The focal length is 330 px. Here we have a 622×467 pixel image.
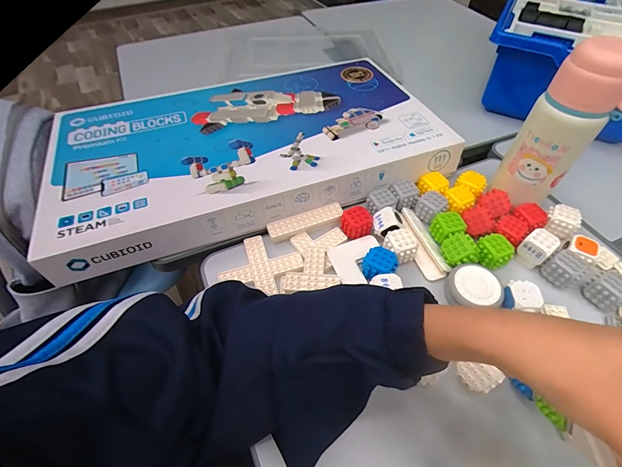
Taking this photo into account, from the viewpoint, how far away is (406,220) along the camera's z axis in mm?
427

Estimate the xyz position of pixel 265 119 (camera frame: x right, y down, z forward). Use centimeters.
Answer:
(-7.0, -17.6, 50.4)

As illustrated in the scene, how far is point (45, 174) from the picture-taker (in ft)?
1.370

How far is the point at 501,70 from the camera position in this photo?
564 millimetres

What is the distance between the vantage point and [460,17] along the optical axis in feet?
3.450

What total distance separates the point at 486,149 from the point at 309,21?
60.0cm

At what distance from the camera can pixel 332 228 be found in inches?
17.27

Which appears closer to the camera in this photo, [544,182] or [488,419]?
[488,419]

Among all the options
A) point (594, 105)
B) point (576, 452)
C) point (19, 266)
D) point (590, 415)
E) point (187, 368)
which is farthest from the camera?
point (19, 266)

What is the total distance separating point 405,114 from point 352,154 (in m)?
0.130

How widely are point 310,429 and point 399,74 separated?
68.0 cm

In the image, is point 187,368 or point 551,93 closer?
point 187,368

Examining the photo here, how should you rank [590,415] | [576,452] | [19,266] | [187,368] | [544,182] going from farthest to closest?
[19,266], [544,182], [576,452], [187,368], [590,415]

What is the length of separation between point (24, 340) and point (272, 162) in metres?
0.303

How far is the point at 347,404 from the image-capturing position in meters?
0.234

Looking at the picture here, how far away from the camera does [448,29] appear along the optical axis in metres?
1.007

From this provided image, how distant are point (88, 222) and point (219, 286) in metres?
0.183

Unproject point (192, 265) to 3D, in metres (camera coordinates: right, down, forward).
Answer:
(-0.154, 0.041, 0.422)

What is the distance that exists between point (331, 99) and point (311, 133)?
9.7 cm

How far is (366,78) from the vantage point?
585 mm

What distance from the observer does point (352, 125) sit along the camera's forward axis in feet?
1.605

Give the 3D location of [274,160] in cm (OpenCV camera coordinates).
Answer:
(-4.9, -9.7, 43.3)

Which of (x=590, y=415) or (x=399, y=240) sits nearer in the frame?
(x=590, y=415)
